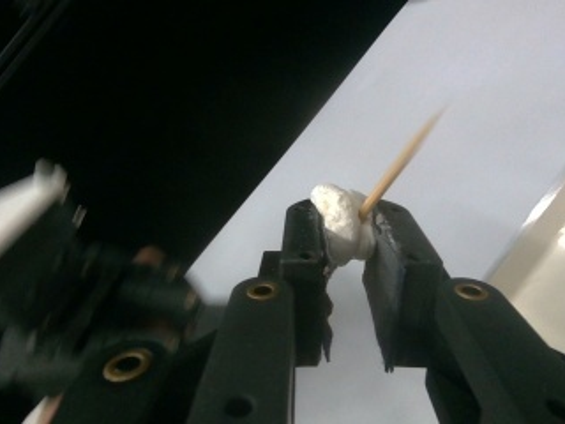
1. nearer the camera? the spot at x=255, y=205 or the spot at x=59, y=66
the spot at x=255, y=205
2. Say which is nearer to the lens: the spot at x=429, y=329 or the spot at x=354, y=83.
the spot at x=429, y=329
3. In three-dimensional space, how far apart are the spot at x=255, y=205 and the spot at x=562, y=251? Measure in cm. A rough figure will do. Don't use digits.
thirty-three centimetres
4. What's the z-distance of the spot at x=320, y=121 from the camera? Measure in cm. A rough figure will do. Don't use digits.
forty-six centimetres
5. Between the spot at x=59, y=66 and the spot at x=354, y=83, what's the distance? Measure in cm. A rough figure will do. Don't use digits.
forty-seven centimetres
